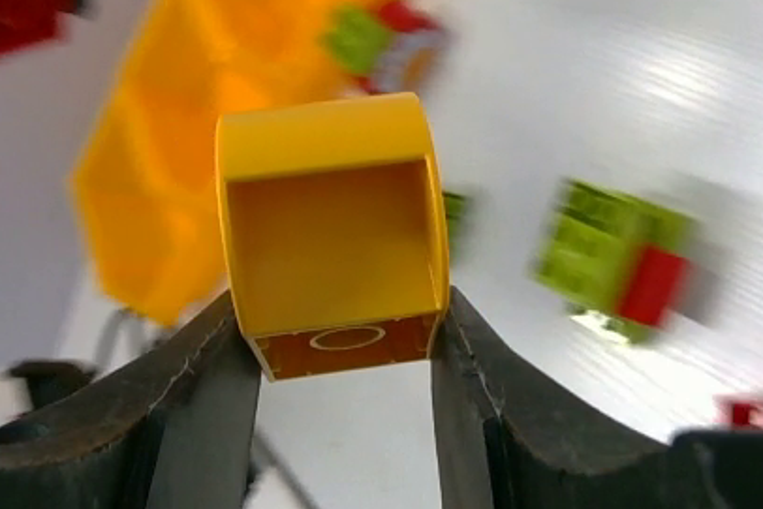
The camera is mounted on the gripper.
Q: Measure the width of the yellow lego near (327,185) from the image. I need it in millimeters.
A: 32 millimeters
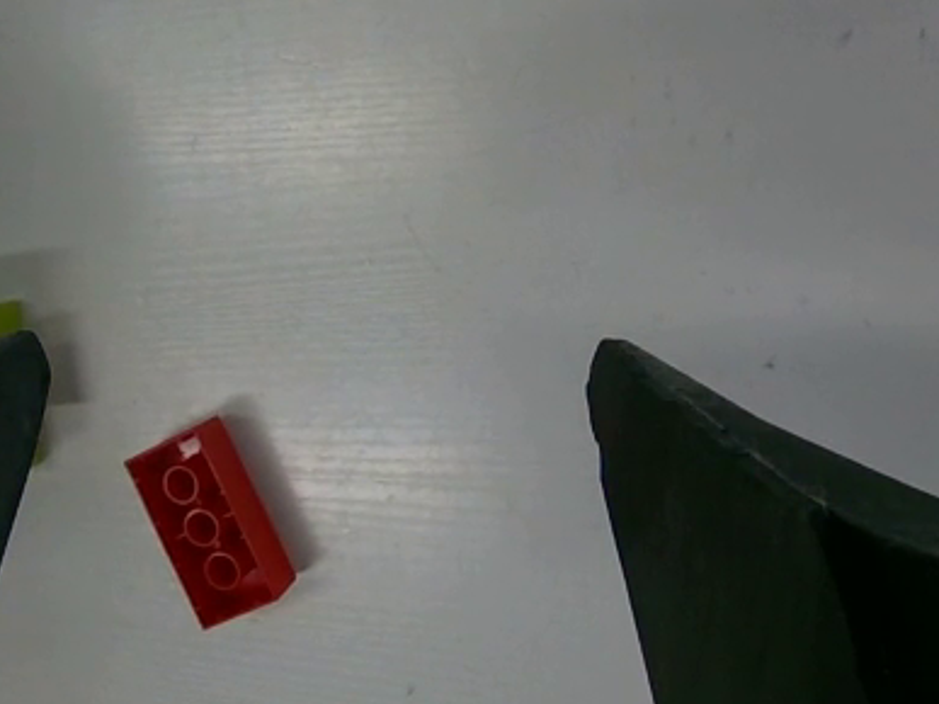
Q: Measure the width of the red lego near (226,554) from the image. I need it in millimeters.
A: 36 millimeters
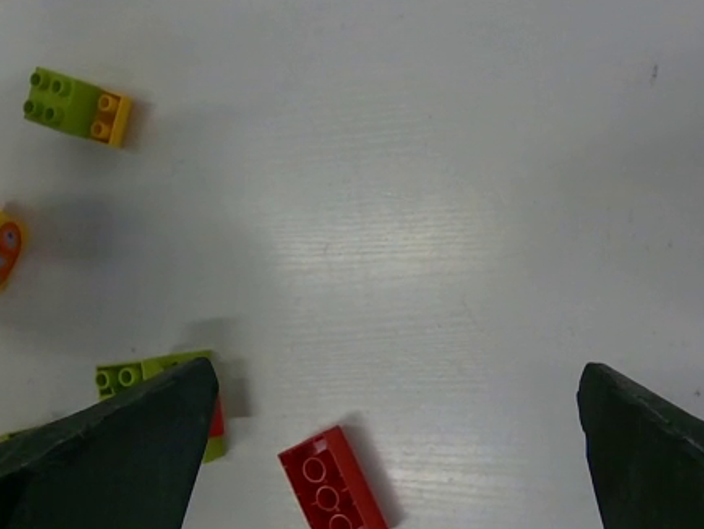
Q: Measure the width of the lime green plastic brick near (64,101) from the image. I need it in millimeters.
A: 38 millimeters
